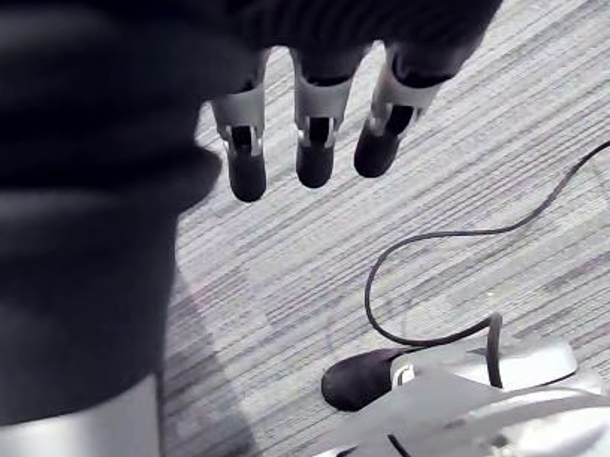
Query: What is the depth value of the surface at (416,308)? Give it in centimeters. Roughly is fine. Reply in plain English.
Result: Relative to the camera, the surface at (416,308) sits at a depth of 62 centimeters.
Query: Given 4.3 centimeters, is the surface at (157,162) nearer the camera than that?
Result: No.
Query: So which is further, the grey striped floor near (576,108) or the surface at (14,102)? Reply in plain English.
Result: Between the grey striped floor near (576,108) and the surface at (14,102), the one lying at greater depth is the grey striped floor near (576,108).
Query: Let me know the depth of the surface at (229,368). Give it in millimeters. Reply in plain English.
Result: From where the picture was taken, the surface at (229,368) is about 648 millimeters away.
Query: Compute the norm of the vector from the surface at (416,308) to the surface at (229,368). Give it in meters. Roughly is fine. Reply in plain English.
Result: The surface at (416,308) and the surface at (229,368) are 0.28 meters apart.
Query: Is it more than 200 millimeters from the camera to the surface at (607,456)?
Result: No.
